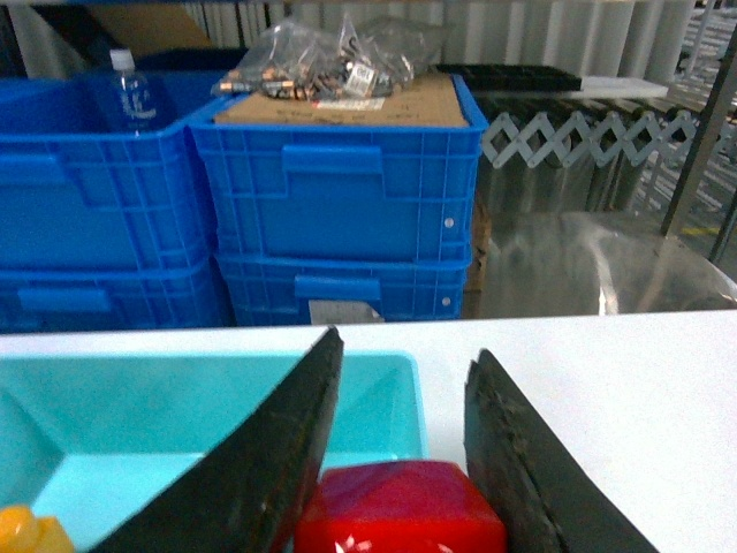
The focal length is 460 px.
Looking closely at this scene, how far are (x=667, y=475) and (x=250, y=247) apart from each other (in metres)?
0.47

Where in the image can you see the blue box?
[174,426]

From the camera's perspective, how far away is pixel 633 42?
6.012 feet

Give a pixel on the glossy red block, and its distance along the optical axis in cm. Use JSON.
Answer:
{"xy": [399, 507], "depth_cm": 6.9}

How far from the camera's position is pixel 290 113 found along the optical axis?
571 millimetres

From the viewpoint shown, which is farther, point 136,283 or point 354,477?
point 136,283

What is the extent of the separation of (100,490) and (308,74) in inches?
22.19

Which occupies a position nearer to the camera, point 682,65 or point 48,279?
point 48,279

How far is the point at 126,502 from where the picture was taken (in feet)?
1.11

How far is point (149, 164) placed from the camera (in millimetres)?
458

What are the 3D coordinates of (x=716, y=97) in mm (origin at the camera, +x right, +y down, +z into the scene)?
(810, -460, 1085)

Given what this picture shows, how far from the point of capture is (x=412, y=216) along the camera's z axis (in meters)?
0.52

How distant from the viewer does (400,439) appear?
34.3 centimetres

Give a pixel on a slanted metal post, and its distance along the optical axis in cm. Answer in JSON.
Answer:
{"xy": [703, 127], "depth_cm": 112.7}

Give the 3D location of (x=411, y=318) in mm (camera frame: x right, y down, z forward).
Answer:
(47, 35, 588)

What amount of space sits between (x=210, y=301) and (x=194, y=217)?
11.0 centimetres

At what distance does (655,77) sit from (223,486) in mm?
2349

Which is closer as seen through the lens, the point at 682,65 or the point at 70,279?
the point at 70,279

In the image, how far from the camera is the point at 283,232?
53.8 centimetres

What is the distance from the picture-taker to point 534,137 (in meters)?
1.37
